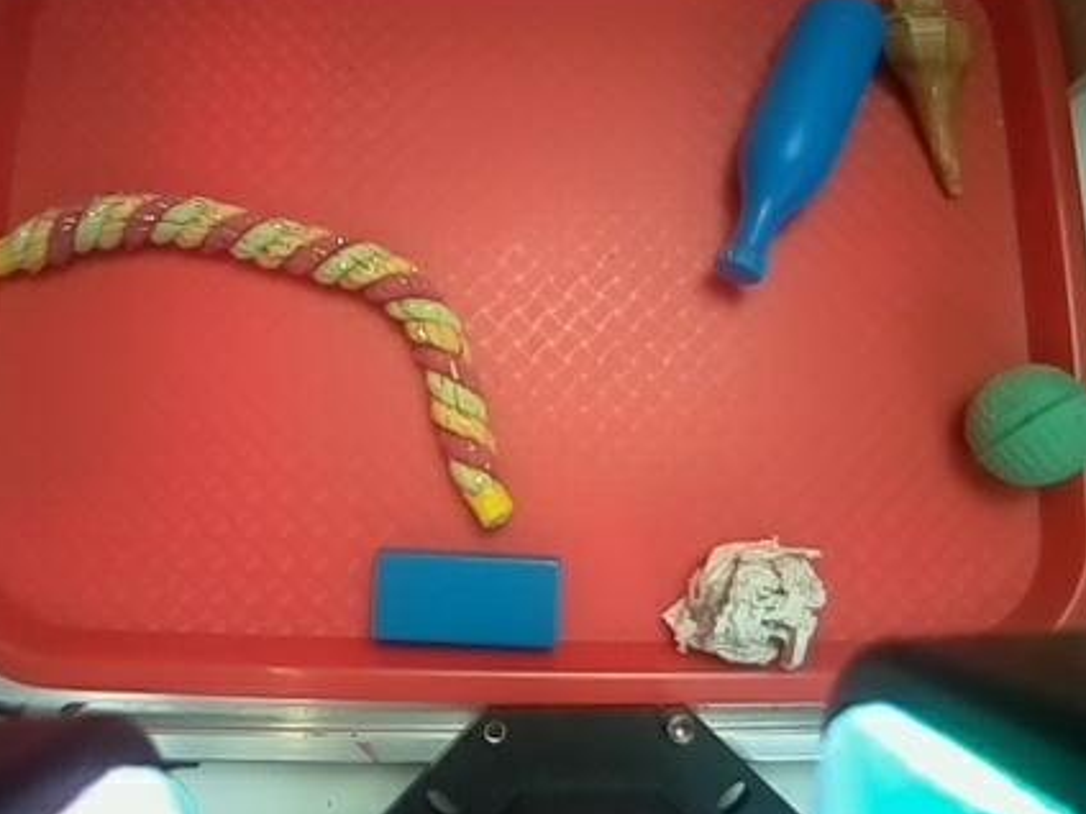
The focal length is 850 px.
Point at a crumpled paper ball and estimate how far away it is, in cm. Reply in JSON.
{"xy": [751, 602], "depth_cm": 26.4}
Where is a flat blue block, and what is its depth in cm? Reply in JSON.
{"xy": [470, 597], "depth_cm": 27.9}
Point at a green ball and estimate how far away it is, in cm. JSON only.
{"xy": [1033, 423], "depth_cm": 26.7}
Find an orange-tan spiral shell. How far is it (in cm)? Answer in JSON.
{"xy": [931, 65], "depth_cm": 29.6}
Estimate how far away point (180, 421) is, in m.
0.295
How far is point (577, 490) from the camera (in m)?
0.295
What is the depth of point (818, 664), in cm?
27.7
